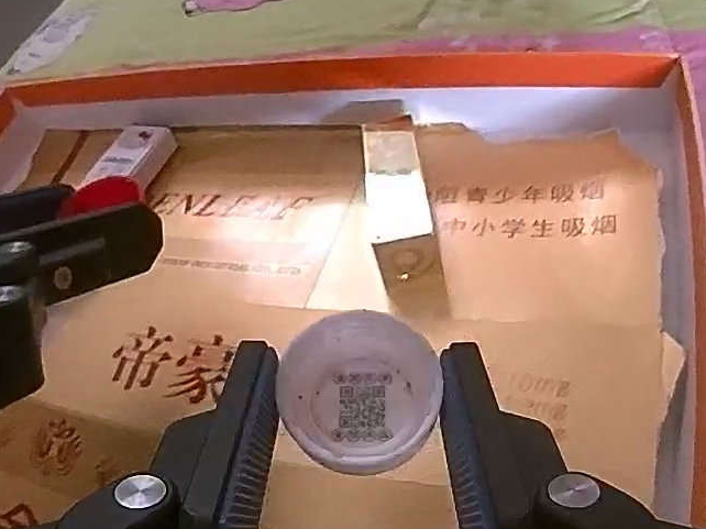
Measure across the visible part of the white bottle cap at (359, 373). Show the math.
Actual size: about 2.9 cm
Endpoints: (359, 311), (359, 473)
Apparent size = 473 - 311 = 162 px
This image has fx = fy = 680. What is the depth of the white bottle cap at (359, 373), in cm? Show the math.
Depth = focal length * actual size / apparent size = 680 * 2.9 / 162 = 12.2 cm
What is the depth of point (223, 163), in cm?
26.6
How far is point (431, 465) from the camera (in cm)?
15.9
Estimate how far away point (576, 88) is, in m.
0.219
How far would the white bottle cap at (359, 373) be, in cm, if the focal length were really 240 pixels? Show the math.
Depth = focal length * actual size / apparent size = 240 * 2.9 / 162 = 4.3 cm
